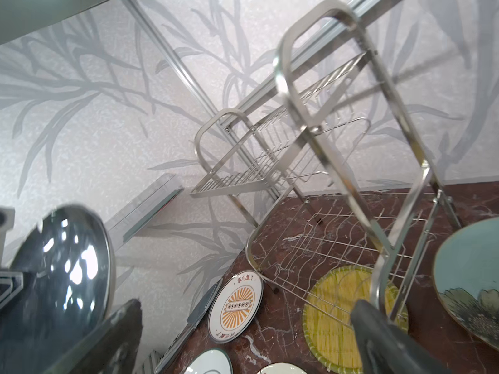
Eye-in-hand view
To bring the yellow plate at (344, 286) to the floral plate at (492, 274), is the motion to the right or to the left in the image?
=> right
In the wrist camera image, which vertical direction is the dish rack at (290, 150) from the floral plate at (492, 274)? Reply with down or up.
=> up
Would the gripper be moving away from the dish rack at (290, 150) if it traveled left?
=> yes
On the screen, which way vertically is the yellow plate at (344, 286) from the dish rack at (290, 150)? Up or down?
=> down
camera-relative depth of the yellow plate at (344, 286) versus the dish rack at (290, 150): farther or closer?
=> farther
